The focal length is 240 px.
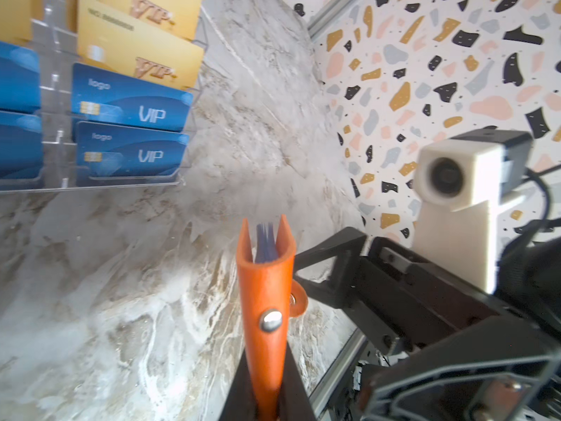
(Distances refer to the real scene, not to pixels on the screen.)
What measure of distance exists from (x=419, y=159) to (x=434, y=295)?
7.8 centimetres

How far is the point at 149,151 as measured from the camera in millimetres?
204

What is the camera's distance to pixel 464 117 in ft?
1.89

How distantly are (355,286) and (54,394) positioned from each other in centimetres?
23.0

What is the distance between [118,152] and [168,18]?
103mm

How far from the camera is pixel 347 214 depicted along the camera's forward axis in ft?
1.89

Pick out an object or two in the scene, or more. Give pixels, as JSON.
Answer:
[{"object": "clear rack", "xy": [53, 120]}]

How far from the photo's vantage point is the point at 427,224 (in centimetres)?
17.0

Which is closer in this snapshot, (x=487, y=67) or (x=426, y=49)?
(x=487, y=67)

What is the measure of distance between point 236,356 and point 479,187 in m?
0.26

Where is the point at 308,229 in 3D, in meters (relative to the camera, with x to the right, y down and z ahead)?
(0.049, 0.034, 0.432)

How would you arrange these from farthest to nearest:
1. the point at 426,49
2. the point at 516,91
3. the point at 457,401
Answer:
the point at 426,49
the point at 516,91
the point at 457,401

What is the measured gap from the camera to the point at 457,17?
0.56 m

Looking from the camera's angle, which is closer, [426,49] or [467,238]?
[467,238]

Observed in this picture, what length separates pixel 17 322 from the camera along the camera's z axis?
0.14 metres

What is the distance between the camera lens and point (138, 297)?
0.645ft

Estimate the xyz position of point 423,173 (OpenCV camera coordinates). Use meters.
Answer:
(0.088, -0.021, 0.154)

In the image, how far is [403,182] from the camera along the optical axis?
0.66 m
